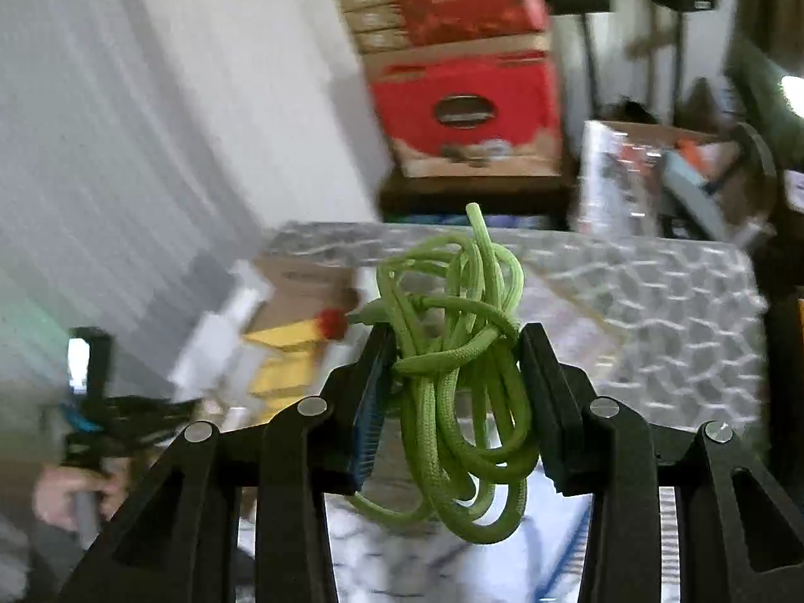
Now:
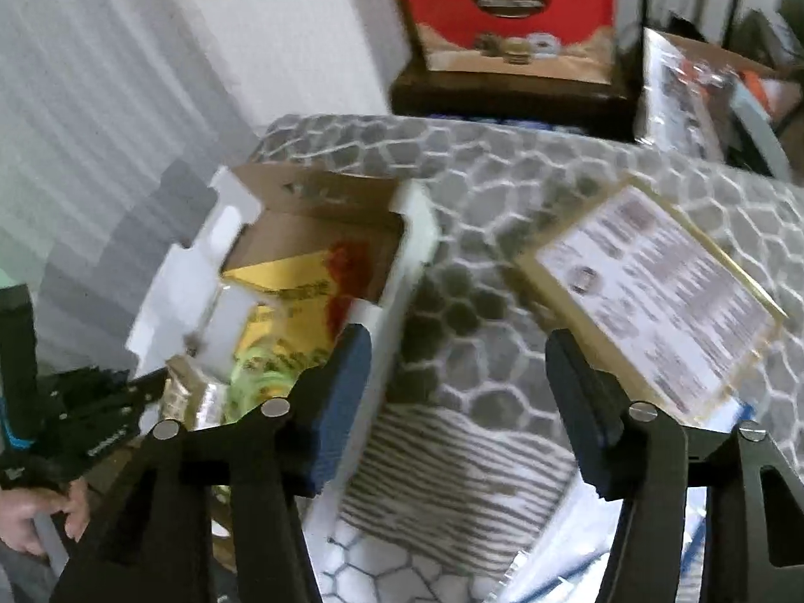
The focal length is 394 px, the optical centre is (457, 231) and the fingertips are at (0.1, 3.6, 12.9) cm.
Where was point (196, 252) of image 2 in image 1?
[223, 319]
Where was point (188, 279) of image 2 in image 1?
[216, 337]
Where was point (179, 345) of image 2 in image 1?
[210, 382]
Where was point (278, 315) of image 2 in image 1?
[284, 364]
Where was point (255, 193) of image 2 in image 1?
[267, 279]
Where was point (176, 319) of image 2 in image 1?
[208, 363]
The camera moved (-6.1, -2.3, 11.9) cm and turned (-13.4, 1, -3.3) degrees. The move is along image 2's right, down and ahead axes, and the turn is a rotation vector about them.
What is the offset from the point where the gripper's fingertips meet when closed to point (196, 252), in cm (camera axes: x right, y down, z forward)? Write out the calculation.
In image 1: (223, 319)
Lens distortion: too large to triangulate
Estimated depth ≈ 26.1 cm
Right of the camera ≈ -20.6 cm
Down from the camera ≈ 1.7 cm
Offset = (right, down, depth) - fingertips = (-20.6, 1.7, 26.1) - (0.1, 3.6, 12.9) = (-20.7, -1.9, 13.2) cm
Is that point where the fingertips would close? no
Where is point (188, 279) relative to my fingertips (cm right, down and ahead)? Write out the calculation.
In image 1: (216, 337)
Lens distortion: too large to triangulate
Estimated depth ≈ 25.5 cm
Right of the camera ≈ -21.1 cm
Down from the camera ≈ 3.8 cm
Offset = (right, down, depth) - fingertips = (-21.1, 3.8, 25.5) - (0.1, 3.6, 12.9) = (-21.2, 0.2, 12.6) cm
Is that point where the fingertips would close? no
